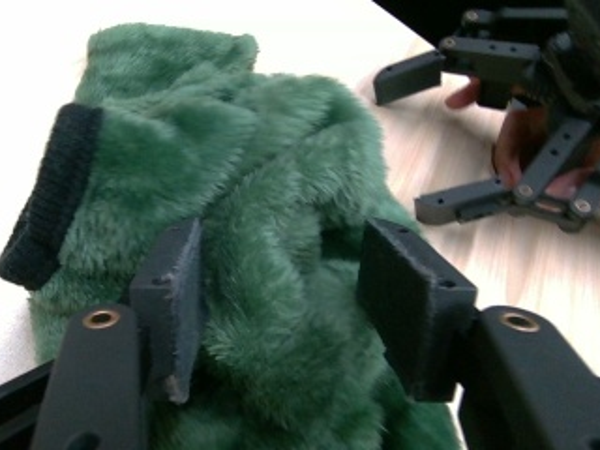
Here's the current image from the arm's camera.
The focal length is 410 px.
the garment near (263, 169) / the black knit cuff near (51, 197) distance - 0.052 m
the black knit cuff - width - 0.010 m
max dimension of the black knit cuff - 0.046 m
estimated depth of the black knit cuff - 0.095 m
